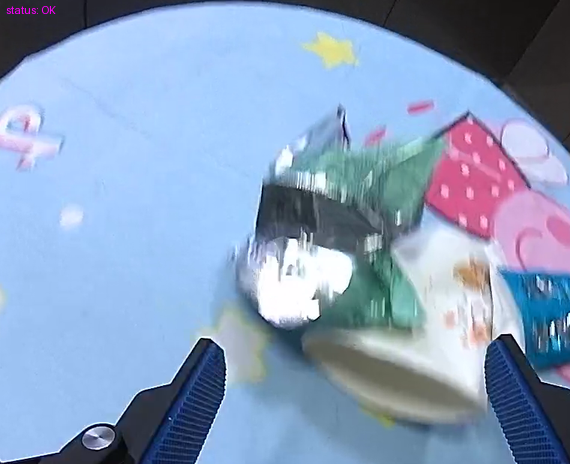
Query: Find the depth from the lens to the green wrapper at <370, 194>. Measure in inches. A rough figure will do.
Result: About 7 in
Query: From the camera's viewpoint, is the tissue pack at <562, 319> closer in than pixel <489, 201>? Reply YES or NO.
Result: YES
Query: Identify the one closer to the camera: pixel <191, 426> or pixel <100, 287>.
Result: Pixel <191, 426>
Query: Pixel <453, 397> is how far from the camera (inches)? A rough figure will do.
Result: About 7 in
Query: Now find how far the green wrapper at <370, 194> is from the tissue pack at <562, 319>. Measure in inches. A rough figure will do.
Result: About 6 in
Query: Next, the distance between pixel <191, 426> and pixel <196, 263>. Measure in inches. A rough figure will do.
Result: About 6 in
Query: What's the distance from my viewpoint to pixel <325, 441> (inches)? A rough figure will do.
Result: About 8 in
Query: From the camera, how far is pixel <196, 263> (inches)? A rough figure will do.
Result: About 9 in
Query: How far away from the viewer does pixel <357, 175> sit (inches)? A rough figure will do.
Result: About 8 in
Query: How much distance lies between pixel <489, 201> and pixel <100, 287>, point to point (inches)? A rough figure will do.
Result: About 10 in
